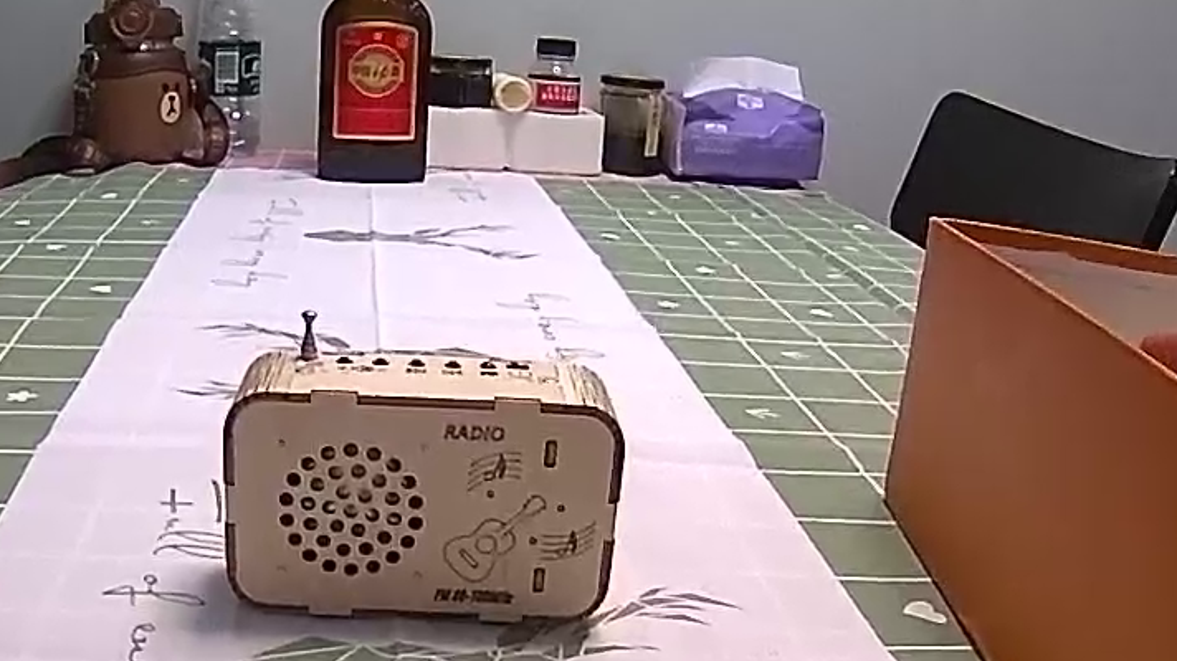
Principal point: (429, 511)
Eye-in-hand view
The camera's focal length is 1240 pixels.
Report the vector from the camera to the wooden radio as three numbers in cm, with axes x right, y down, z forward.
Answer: (0.1, -0.6, 36.1)
